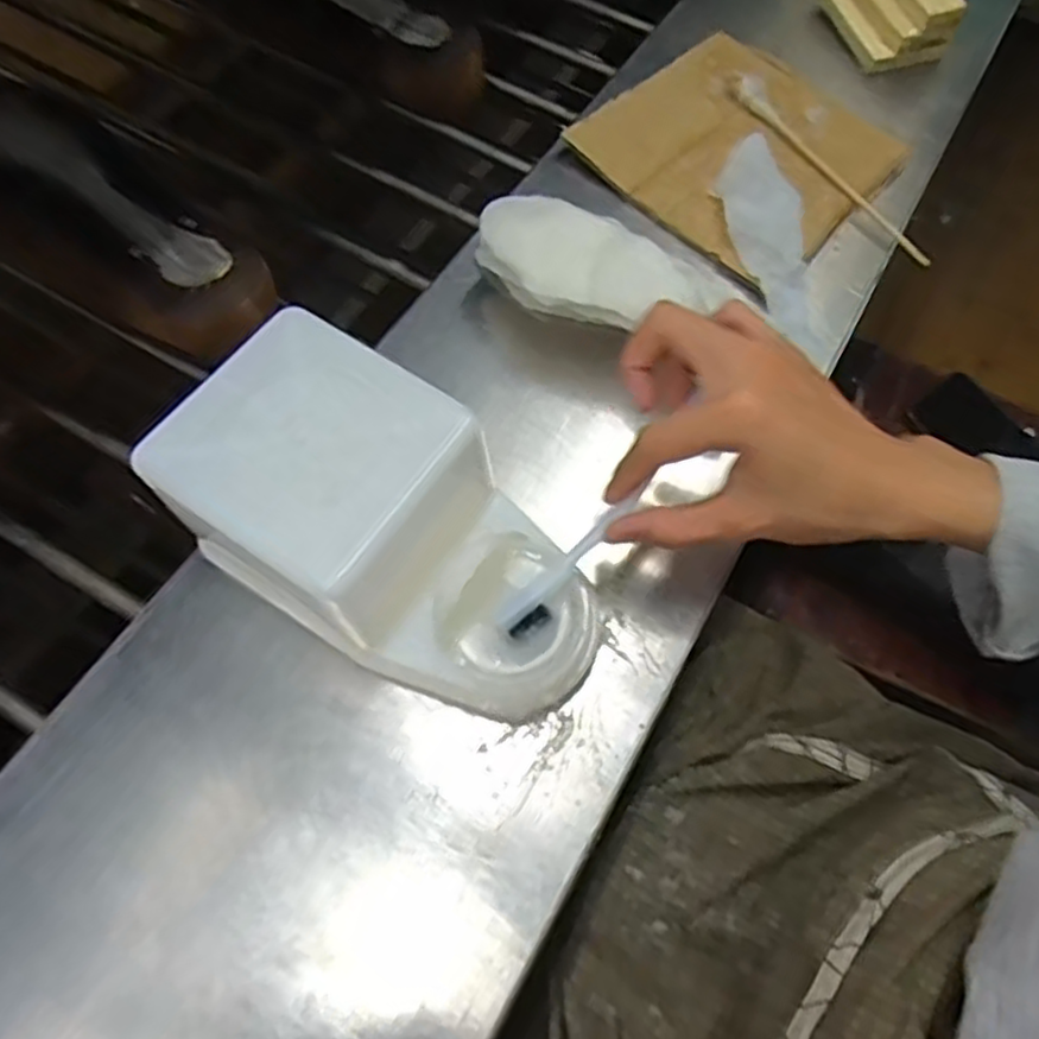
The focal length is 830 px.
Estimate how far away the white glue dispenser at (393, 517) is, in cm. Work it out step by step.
Endpoints: (195, 390), (592, 665)
True size ~ 21.5 cm
Size in pixels = sqrt((592 - 195)**2 + (665 - 390)**2) = 483 px
Depth = focal length * true size / size in pixels = 830 * 21.5 / 483 = 36.9 cm
